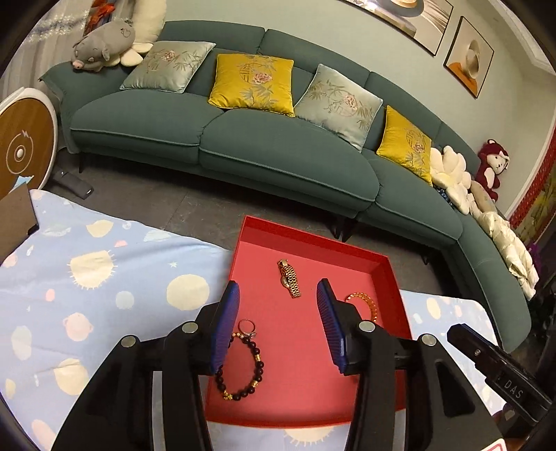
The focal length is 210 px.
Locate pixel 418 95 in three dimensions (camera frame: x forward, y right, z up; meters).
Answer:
(1.112, 1.045, 1.031)

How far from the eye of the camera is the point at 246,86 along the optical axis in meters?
0.84

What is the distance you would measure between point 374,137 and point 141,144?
3.978 feet

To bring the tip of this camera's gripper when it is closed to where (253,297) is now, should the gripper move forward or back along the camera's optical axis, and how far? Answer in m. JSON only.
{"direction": "forward", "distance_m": 0.126}

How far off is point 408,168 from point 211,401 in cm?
131.3

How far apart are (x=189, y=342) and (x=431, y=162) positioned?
5.153ft

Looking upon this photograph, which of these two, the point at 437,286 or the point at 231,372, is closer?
the point at 231,372

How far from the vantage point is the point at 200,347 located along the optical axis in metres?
0.07

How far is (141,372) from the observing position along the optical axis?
0.05 meters

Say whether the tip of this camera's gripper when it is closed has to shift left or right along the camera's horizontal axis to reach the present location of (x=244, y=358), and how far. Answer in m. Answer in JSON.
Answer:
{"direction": "left", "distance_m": 0.036}

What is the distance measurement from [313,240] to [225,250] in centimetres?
12.7

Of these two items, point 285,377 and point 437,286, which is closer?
point 285,377

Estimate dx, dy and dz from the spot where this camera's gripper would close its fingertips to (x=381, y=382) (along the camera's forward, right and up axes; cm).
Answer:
(-8.2, 3.2, -1.1)

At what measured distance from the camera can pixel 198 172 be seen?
30.56 inches

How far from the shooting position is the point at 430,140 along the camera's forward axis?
1131 millimetres

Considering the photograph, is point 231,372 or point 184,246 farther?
point 184,246

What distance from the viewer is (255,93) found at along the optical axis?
85.7 centimetres

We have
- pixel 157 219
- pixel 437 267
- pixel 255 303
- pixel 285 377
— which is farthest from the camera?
pixel 437 267

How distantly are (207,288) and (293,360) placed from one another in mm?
132

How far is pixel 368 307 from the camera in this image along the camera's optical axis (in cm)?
30.0

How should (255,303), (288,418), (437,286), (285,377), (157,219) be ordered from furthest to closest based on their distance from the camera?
(437,286) → (157,219) → (255,303) → (285,377) → (288,418)

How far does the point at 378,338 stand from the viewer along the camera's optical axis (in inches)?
2.68

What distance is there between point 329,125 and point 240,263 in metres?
0.97

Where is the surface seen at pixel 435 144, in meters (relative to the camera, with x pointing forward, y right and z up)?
(1.231, 1.205, 0.682)

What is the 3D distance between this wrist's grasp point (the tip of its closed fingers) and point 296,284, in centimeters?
16.0

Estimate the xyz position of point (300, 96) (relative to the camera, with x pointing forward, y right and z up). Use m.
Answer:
(0.994, 0.116, 0.740)

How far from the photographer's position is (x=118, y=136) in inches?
23.41
